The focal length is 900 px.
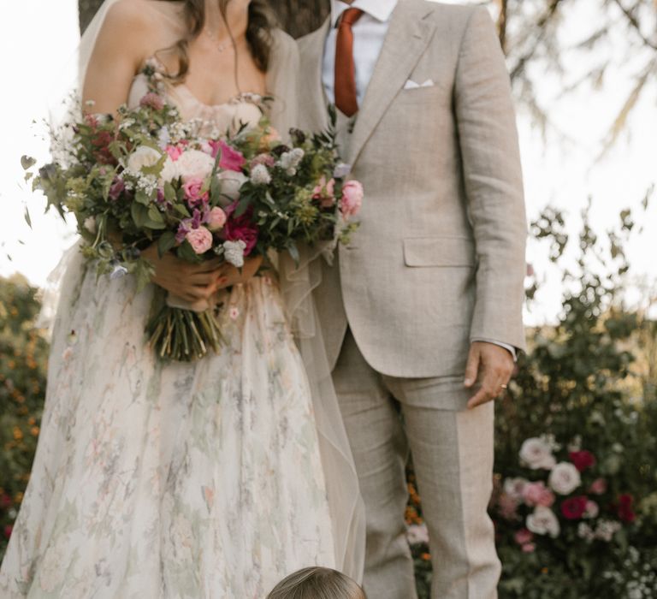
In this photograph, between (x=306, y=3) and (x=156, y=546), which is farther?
(x=306, y=3)

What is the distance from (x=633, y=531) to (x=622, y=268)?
1.19 meters

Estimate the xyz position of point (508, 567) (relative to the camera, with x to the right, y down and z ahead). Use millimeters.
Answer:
(797, 1188, 3965)

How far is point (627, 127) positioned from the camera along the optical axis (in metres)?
5.54

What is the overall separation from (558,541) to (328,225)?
86.6 inches

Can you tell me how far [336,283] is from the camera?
9.70ft

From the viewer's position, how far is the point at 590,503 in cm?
402

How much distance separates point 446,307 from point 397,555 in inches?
34.9

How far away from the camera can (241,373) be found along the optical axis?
2760mm

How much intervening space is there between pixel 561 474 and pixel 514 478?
0.89 feet

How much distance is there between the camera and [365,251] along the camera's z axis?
9.29 ft

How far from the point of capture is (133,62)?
9.11 ft

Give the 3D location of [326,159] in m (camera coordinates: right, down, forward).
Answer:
(-0.01, -0.41, 2.60)

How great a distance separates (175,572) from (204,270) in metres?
0.86

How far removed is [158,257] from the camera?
8.34 ft

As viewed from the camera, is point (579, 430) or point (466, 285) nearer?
point (466, 285)

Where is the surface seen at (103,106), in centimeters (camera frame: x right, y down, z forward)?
(-68, -59, 273)

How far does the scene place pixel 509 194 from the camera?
2.74 meters

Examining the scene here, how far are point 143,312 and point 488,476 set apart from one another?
1202 mm

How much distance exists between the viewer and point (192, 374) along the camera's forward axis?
277cm

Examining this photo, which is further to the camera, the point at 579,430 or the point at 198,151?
the point at 579,430
